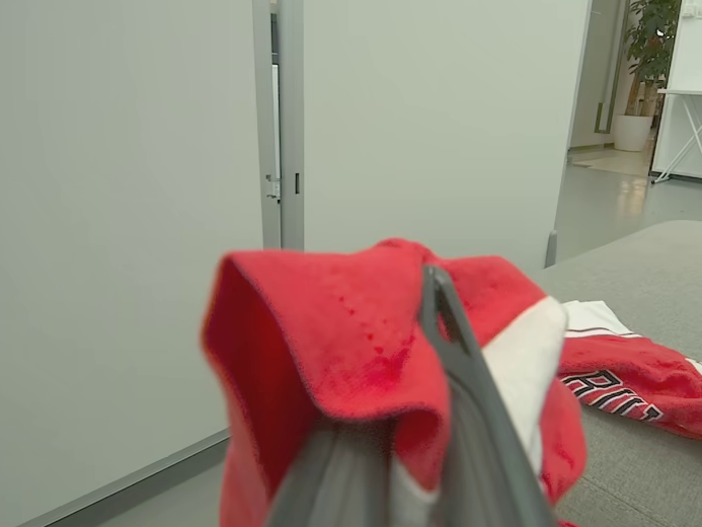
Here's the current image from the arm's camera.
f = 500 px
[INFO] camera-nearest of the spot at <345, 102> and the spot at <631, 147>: spot at <345, 102>
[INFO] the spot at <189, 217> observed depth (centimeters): 72
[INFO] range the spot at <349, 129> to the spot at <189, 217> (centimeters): 32
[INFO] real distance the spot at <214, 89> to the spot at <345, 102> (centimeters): 24
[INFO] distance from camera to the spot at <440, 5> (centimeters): 92
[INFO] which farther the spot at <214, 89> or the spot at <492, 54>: spot at <492, 54>
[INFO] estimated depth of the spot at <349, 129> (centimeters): 86
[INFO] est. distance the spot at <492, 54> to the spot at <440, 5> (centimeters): 20
